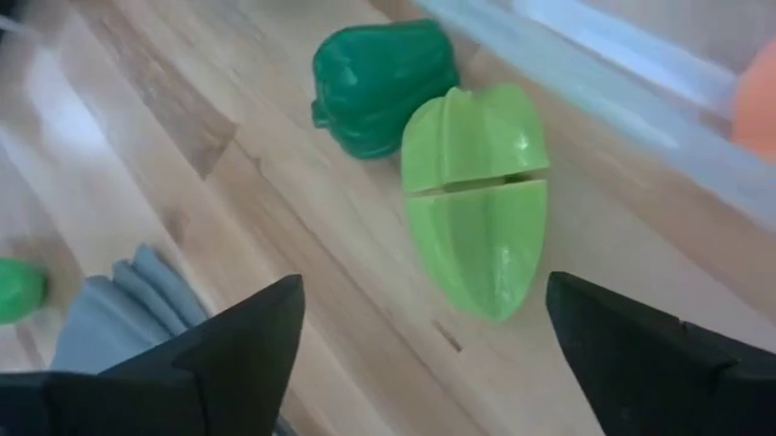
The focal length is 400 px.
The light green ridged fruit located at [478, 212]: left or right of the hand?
right
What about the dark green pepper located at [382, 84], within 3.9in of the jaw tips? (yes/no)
yes
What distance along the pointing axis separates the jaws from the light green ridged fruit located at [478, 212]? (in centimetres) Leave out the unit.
2.0
